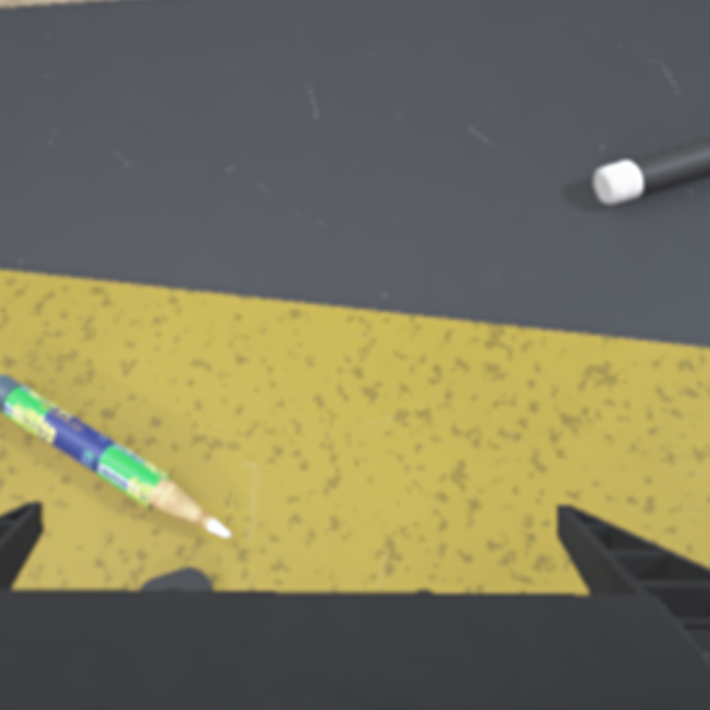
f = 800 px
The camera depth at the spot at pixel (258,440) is 29 cm.
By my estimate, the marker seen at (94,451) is 27 cm from the camera.
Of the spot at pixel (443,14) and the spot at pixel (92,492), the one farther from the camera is the spot at pixel (443,14).
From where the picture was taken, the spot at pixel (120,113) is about 35 cm away.
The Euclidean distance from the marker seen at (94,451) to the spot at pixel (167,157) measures 14 cm.
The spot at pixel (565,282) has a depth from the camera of 32 cm.
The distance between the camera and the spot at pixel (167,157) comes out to 34 cm.
